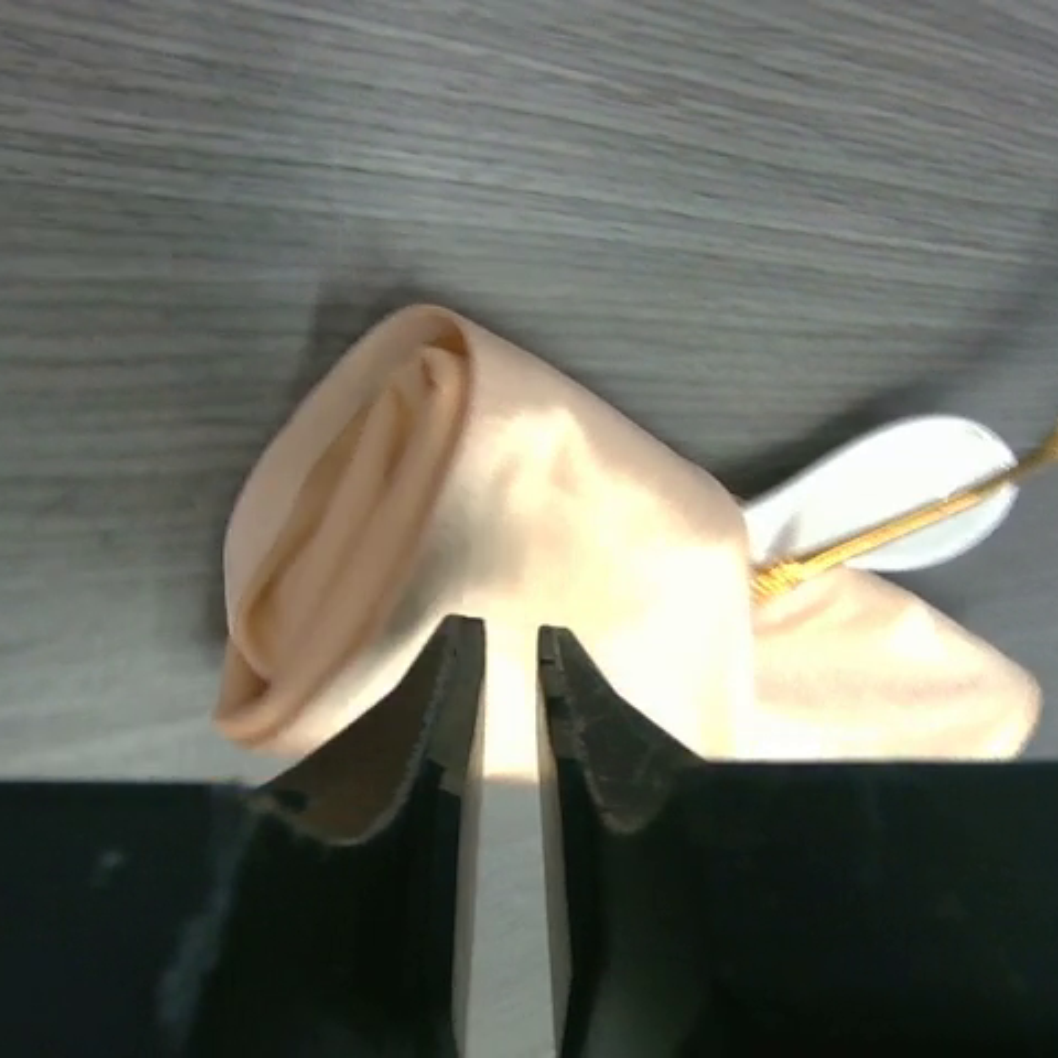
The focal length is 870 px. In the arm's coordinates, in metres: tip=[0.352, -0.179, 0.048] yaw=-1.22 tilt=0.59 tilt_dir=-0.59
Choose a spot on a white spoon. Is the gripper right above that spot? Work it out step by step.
White spoon: at (904, 463)
Spot straight below the gripper: (485, 614)
Gap right in the picture ≈ 0.123 m
Gap up in the picture ≈ -0.004 m
Picture right, in the arm's axes = (cos(yaw), sin(yaw)) = (cos(-1.22), sin(-1.22)) = (0.344, -0.939)
Picture up, in the arm's axes = (-sin(yaw), cos(yaw)) = (0.939, 0.344)
Move = gap right × picture right + gap up × picture up = 0.123 × (0.344, -0.939) + (-0.004) × (0.939, 0.344) = (0.039, -0.117) m
Target = tip + move = (0.352, -0.179) + (0.039, -0.117) = (0.391, -0.296) m
Length of the move = √(0.039² + (-0.117)²) = 0.123 m
Lined up (within 0.02 m)? 0.123 ≥ 0.02, so no
